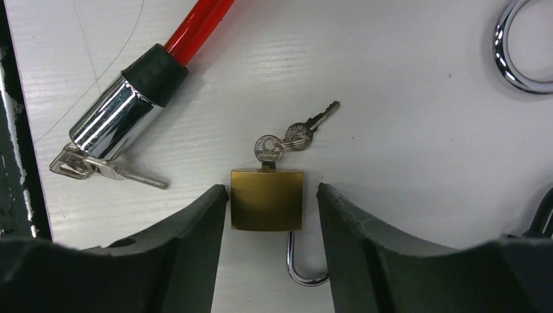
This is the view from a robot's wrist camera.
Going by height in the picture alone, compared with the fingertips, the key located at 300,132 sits higher.
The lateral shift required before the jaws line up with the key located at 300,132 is 15 millimeters to the right.
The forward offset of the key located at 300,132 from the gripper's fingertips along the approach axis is 23 millimeters.
